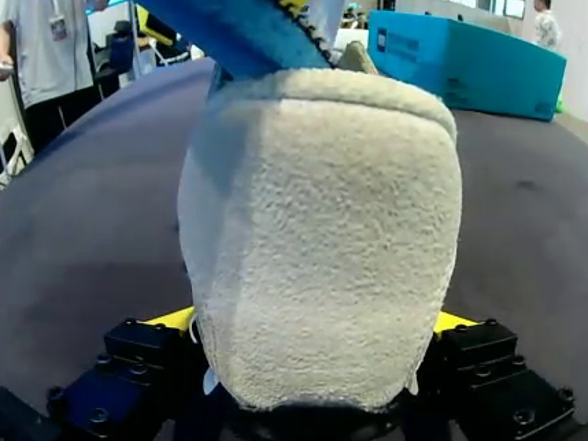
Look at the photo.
Operator: Now determine: point (477, 263) or point (529, 56), which is farther from the camera? Answer in JSON.
Robot: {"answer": "point (529, 56)"}
Operator: how far away is point (466, 106) from the camera in this shot
(in mm) Answer in JSON.
Robot: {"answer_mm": 359}
Operator: From the camera, how far is point (261, 396)? (in mm) Answer in JSON.
Robot: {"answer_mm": 65}
Operator: Using depth, how far is point (466, 106) from point (477, 263)? (in mm) Answer in JSON.
Robot: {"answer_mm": 325}
Operator: Quick one: depth of point (339, 362)? (in mm) Answer in JSON.
Robot: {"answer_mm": 62}
Operator: Not the pixel distance, the real one: how far is point (529, 56) from point (261, 396)? (in mm) Answer in JSON.
Robot: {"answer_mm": 545}
Operator: camera to point (203, 308) distance pls
(in mm) Answer in JSON.
Robot: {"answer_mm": 65}
Operator: What's the distance to point (98, 93) from the camera position? (in mm) Answer in JSON.
Robot: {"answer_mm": 2313}
